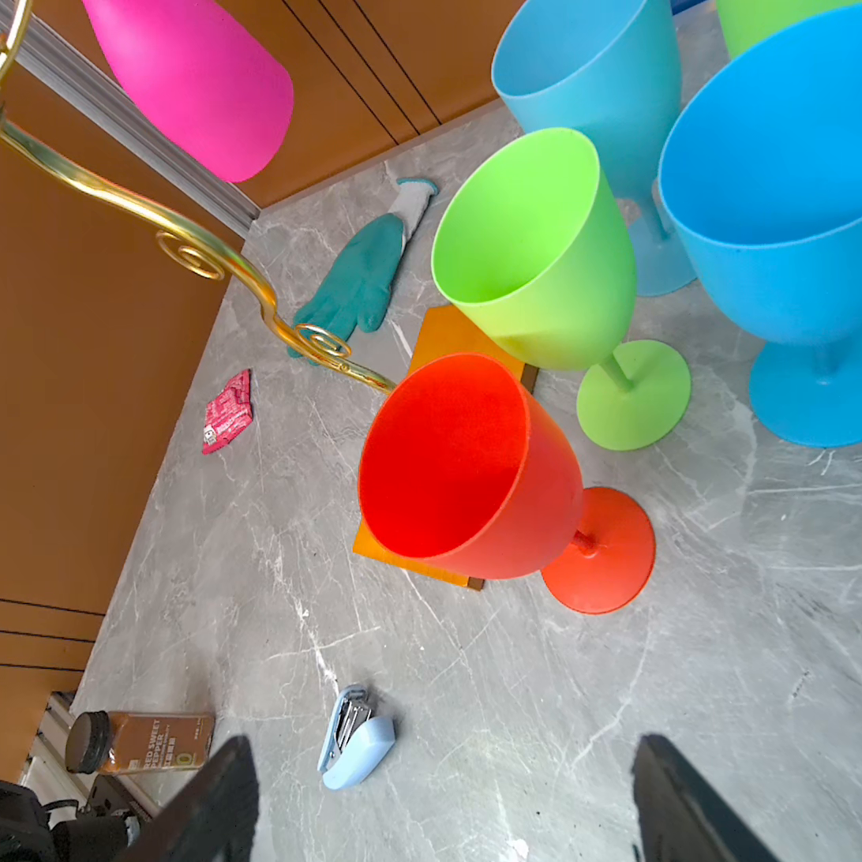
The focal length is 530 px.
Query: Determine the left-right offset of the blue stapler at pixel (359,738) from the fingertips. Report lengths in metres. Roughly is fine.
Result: 0.05 m to the left
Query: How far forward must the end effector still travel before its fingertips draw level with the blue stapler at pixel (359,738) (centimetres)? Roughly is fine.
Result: 18 cm
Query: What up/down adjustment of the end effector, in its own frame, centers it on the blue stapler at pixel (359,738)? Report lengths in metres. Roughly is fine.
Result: 0.23 m down
